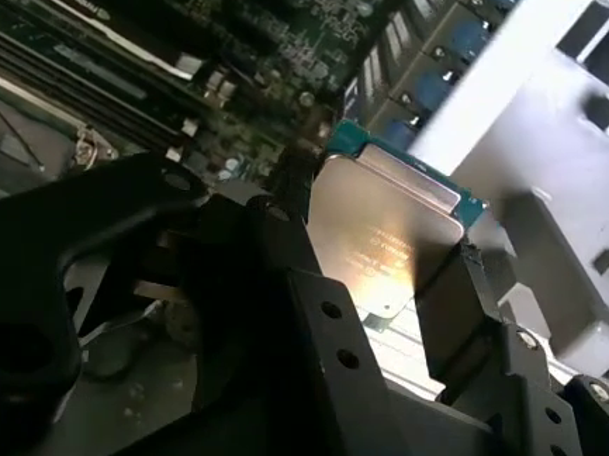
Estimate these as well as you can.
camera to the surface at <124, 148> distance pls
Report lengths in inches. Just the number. 13.5
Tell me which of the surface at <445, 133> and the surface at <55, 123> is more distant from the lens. surface at <55, 123>
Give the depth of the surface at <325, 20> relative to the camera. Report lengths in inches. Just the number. 11.7
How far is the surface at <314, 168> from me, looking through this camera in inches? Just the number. 5.5
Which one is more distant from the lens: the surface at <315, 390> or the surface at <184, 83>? surface at <184, 83>
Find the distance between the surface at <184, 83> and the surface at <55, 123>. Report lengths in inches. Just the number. 4.9
